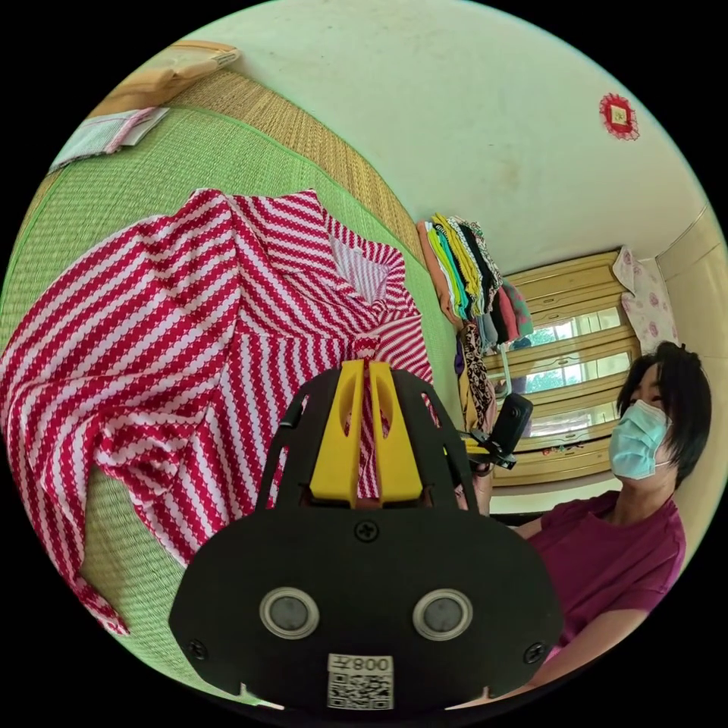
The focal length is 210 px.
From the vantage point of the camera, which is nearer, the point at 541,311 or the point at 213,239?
the point at 213,239

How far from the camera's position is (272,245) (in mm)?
181

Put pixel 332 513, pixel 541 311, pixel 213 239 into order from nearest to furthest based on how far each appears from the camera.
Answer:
pixel 332 513
pixel 213 239
pixel 541 311

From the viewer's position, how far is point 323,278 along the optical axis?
0.230m

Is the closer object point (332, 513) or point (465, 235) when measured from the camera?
point (332, 513)

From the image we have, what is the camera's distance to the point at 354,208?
0.344m

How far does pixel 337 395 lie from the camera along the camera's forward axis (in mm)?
97

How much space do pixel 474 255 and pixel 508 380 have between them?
1.076 meters

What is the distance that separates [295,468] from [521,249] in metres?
1.651

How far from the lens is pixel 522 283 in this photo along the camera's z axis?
4.441 ft

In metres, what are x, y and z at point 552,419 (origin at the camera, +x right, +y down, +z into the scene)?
(1.464, 0.396, 1.288)

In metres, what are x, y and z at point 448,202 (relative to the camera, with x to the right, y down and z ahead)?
(0.327, -0.680, 0.674)

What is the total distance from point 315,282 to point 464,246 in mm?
681

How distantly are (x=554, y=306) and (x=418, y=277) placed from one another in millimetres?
1417

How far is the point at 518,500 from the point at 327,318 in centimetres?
204.7

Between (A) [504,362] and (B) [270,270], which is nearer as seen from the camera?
(B) [270,270]

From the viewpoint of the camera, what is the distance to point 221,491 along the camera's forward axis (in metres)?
0.107

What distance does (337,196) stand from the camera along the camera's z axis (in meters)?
0.298

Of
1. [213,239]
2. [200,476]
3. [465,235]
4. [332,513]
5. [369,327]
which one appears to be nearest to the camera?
[332,513]

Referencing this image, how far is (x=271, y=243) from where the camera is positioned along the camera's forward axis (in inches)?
7.12

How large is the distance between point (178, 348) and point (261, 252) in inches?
4.18

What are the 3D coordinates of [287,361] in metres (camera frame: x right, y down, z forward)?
(-0.070, -0.007, 0.176)

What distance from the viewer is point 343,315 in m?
0.249
